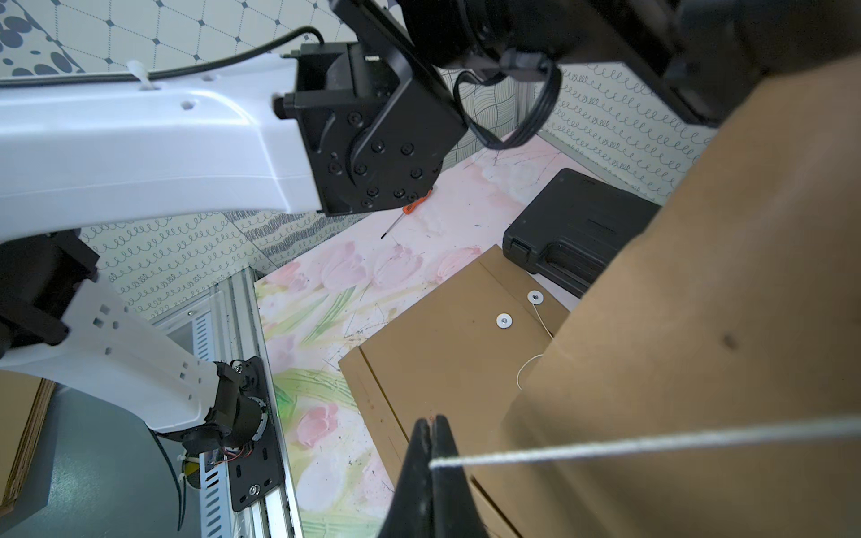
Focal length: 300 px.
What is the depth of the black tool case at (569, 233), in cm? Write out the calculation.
Physical span ≈ 18.9 cm
Endpoints: (534, 273), (613, 186)
Span in pixels = √((613 - 534)² + (273 - 186)²) = 118 px
Depth = focal length × physical span / span in pixels = 300 × 18.9 / 118 = 48.1 cm
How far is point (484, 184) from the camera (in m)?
0.653
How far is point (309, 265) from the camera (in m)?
0.627
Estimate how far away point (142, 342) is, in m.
0.263
